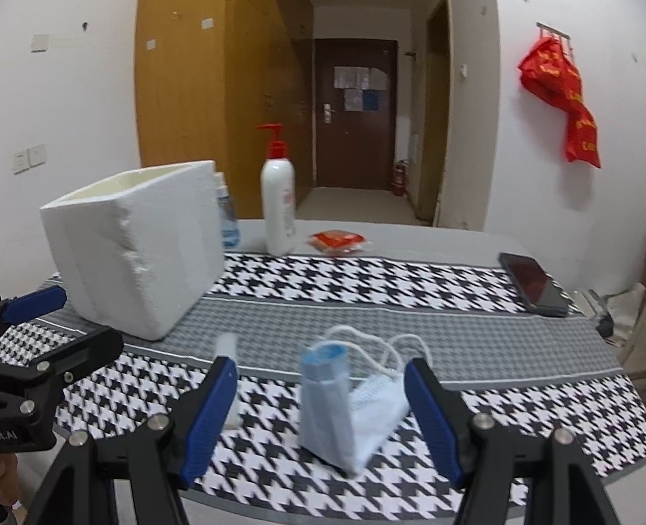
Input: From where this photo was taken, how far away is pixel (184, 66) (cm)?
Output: 119.6
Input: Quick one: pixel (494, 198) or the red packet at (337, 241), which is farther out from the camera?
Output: pixel (494, 198)
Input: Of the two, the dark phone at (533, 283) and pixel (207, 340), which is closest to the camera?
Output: pixel (207, 340)
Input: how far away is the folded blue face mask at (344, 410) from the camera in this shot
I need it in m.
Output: 0.160
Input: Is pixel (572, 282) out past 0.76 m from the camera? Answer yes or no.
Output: Yes
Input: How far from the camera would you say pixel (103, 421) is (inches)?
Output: 7.3
